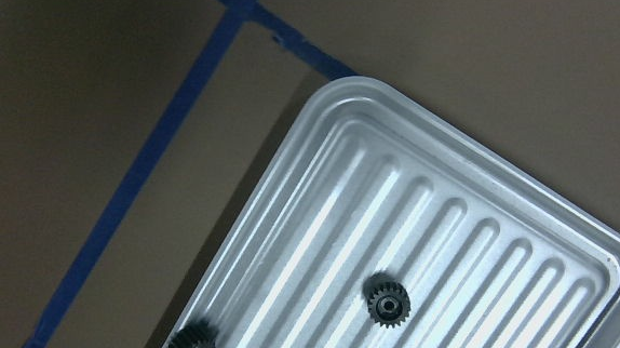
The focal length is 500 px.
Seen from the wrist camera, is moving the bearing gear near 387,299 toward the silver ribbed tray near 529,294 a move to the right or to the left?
right
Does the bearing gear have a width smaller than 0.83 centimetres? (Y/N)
N
